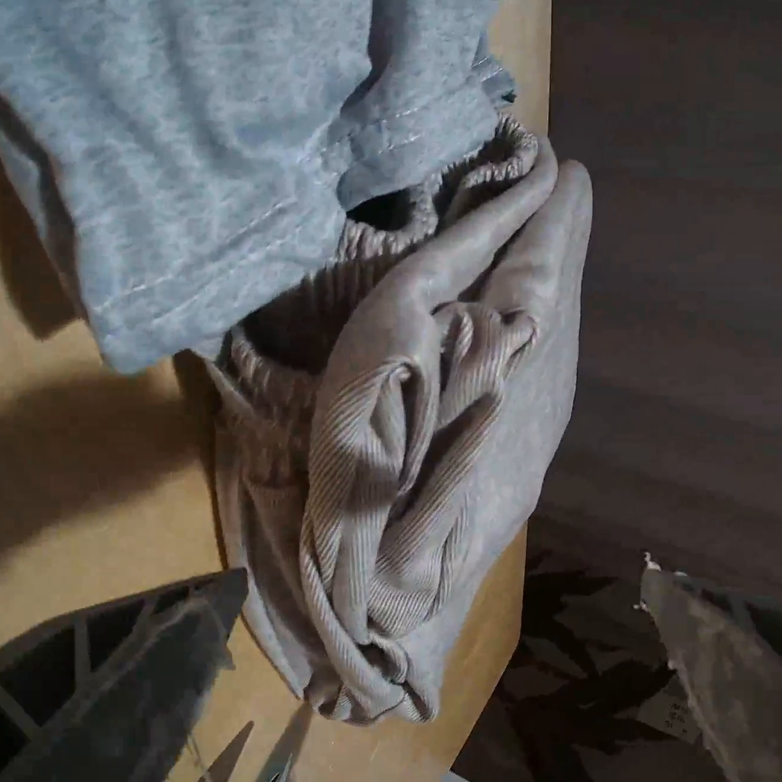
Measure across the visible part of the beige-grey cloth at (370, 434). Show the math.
Physical span ≈ 23.3 cm
Endpoints: (266, 653), (518, 125)
Span in the image = √((518 − 266)² + (653 − 125)²) = 585 px
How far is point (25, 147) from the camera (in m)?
0.08
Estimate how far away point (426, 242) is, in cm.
15.5
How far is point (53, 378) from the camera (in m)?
0.13
